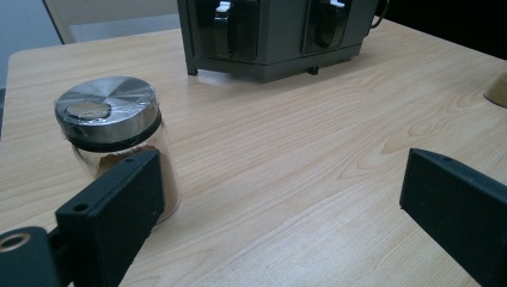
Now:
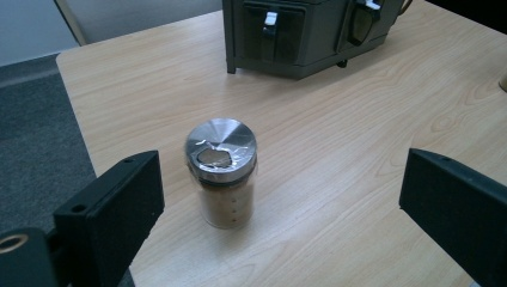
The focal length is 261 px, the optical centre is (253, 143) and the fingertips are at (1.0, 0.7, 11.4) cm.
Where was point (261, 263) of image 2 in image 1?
[169, 275]
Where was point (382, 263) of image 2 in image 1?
[334, 284]
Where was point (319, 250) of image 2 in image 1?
[252, 262]
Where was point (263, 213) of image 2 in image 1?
[188, 214]
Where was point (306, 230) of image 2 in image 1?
[239, 237]
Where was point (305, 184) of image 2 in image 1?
[249, 184]
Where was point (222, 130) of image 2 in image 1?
[112, 85]
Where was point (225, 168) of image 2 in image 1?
[97, 120]
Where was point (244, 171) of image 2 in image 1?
[131, 131]
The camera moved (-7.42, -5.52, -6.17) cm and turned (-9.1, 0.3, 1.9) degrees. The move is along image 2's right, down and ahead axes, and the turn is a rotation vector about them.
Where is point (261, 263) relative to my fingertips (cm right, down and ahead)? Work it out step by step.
Same point in image 1: (169, 275)
Lens distortion: small
Corrected for the turn = (169, 275) rotated by (9.1, -0.3, -1.9) degrees = (176, 229)
Disparity in x = 176 - 261 = -85 px
Pixels from centre = 176 - 253 = -77 px
Depth = (focal length * move right - pixels from centre * move ahead) / disparity = (261 * (-7.42) - (-77) * (-6.17)) / (-85) = (-1936.62 - 475.09) / (-85) = -2411.71 / (-85) = 28.4 cm
Right of the camera = (x - centre x) * depth / focal length = (261 - 253) * 28.4 / 261 = 0.9 cm
Down from the camera = (y - centre y) * depth / focal length = (263 - 143) * 28.4 / 261 = 13.1 cm
Offset = (right, down, depth) - fingertips = (0.9, 13.1, 28.4) - (1.0, 0.7, 11.4) = (-0.1, 12.4, 17.0) cm
If I closed now, would that point be between the fingertips? no
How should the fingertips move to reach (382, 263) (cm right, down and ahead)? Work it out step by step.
Same point in image 1: (334, 284)
Lens distortion: small
Corrected for the turn = (334, 284) rotated by (9.1, -0.3, -1.9) degrees = (331, 232)
Disparity in x = 331 - 382 = -51 px
Pixels from centre = 331 - 253 = 78 px
Depth = (focal length * move right - pixels from centre * move ahead) / disparity = (261 * (-7.42) - 78 * (-6.17)) / (-51) = (-1936.62 - (-481.26)) / (-51) = -1455.36 / (-51) = 28.5 cm
Right of the camera ~ 14.2 cm
Down from the camera ~ 13.3 cm
Offset = (right, down, depth) - fingertips = (14.2, 13.3, 28.5) - (1.0, 0.7, 11.4) = (13.2, 12.6, 17.1) cm
If I closed now, would that point be between the fingertips? no
